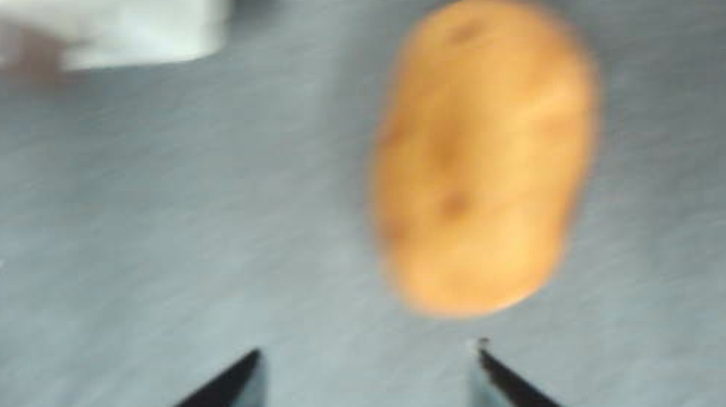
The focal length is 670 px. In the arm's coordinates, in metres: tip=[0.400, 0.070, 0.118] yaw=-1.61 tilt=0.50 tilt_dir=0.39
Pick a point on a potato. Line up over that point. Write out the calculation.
Potato: at (485, 154)
Spot straight below the gripper: (437, 332)
Error right in the picture ~ 0.019 m
Error up in the picture ~ 0.054 m
Picture right, in the arm's axes = (cos(yaw), sin(yaw)) = (cos(-1.61), sin(-1.61)) = (-0.039, -0.999)
Picture up, in the arm's axes = (-sin(yaw), cos(yaw)) = (0.999, -0.039)
Move = error right * picture right + error up * picture up = 0.019 * (-0.039, -0.999) + 0.054 * (0.999, -0.039) = (0.053, -0.021) m
New position = tip + move = (0.400, 0.070) + (0.053, -0.021) = (0.453, 0.049) m
Length of the move = sqrt(0.053**2 + (-0.021)**2) = 0.057 m
Lined up before the move (within 0.02 m)? 0.057 >= 0.02, so no
